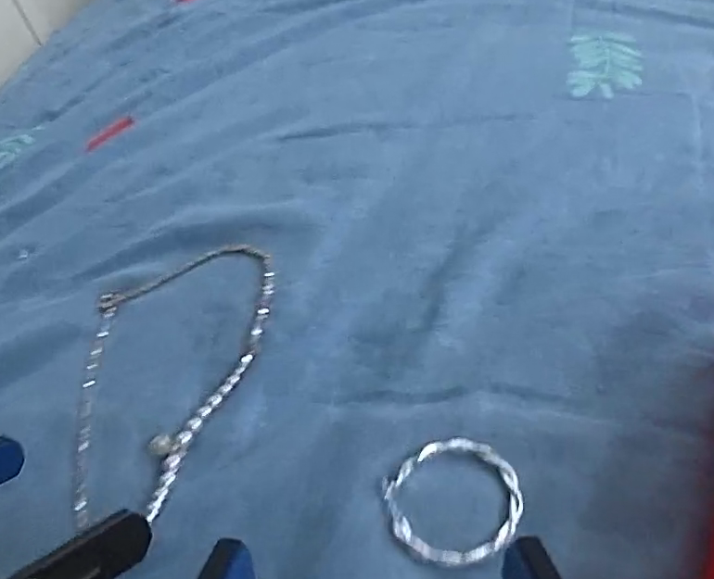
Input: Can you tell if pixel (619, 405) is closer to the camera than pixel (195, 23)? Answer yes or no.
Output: yes
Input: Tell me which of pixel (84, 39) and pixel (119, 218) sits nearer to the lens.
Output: pixel (119, 218)
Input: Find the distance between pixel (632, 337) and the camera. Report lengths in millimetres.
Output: approx. 179 millimetres
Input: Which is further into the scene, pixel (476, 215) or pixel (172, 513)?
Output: pixel (476, 215)
